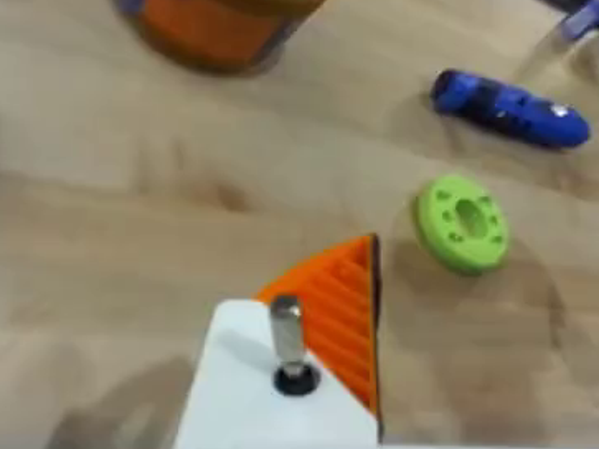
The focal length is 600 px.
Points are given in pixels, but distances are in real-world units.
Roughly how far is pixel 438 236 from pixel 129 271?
0.240 metres

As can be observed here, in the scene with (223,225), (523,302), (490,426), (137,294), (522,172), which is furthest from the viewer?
(522,172)

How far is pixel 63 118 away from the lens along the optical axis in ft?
1.250

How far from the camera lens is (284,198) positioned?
0.438 meters

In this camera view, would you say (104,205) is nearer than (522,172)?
Yes

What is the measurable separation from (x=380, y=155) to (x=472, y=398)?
211mm

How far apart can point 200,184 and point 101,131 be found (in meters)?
0.067

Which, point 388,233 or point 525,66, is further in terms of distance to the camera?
point 525,66

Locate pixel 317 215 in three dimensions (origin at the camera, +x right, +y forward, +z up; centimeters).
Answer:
(1.4, 44.6, 0.7)

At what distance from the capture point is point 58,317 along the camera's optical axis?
0.333m

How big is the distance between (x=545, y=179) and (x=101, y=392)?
19.24 inches

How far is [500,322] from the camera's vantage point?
1.631 feet

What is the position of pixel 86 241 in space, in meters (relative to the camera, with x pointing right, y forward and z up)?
(-0.119, 0.357, -0.010)

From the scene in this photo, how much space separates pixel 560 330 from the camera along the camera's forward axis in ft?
1.747

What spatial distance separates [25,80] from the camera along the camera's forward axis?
0.380m

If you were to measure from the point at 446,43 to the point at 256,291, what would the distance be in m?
0.383

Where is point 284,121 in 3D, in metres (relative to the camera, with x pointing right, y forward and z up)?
(-0.011, 0.470, 0.079)

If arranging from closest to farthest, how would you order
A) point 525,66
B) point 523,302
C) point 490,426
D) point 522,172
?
point 490,426, point 523,302, point 522,172, point 525,66

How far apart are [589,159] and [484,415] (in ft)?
1.271

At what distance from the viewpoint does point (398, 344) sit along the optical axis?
43.6 cm

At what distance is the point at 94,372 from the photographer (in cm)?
33.1

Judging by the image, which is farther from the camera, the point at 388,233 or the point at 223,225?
the point at 388,233

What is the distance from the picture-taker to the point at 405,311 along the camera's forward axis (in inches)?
17.74
